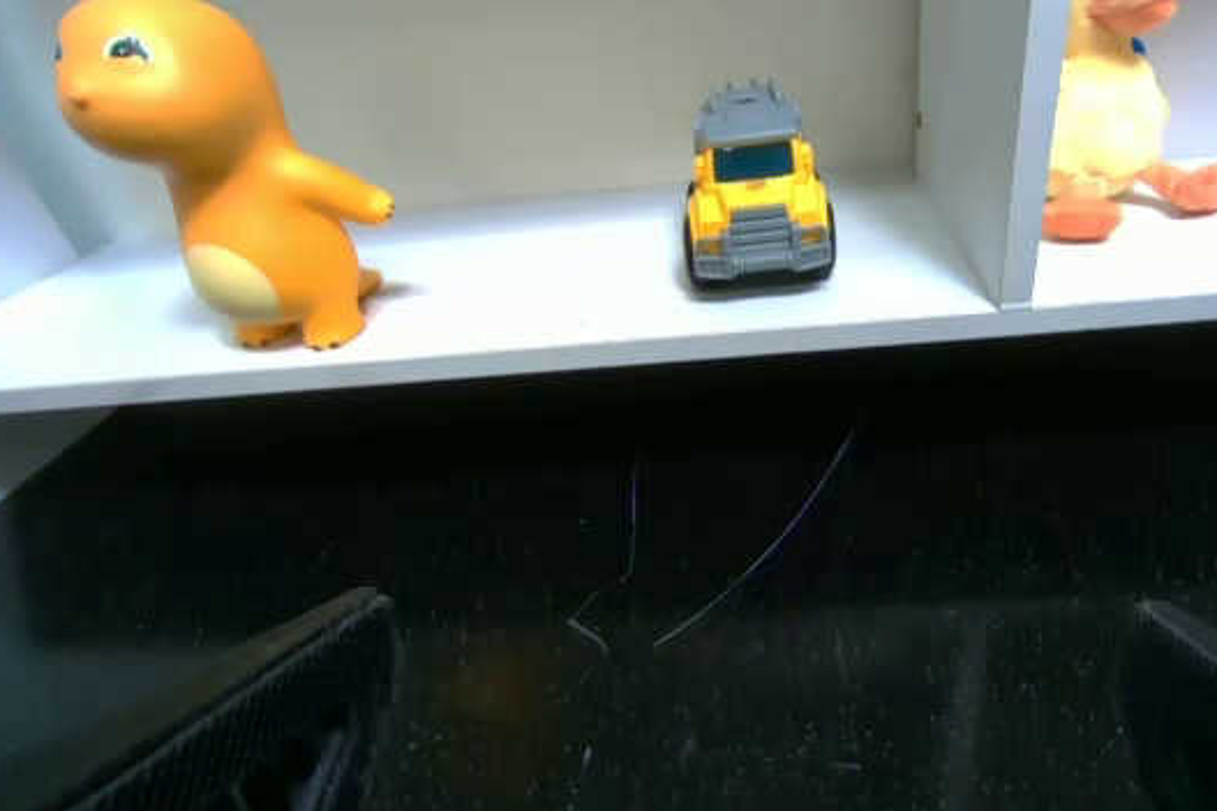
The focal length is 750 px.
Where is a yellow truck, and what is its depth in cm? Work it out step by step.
Position in the image: (760, 216)
Opposite edges: (688, 190), (817, 178)
Apparent span = sqrt((817 - 688)**2 + (190 - 178)**2) = 130 px
Physical span ~ 5.3 cm
Depth = focal length * physical span / apparent span = 750 * 5.3 / 130 = 30.6 cm
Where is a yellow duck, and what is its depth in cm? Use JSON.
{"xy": [1109, 105], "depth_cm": 33.4}
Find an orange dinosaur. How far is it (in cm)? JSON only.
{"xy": [169, 95], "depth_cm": 25.6}
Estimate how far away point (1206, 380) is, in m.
0.41
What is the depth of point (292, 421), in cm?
46.8
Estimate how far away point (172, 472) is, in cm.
43.2
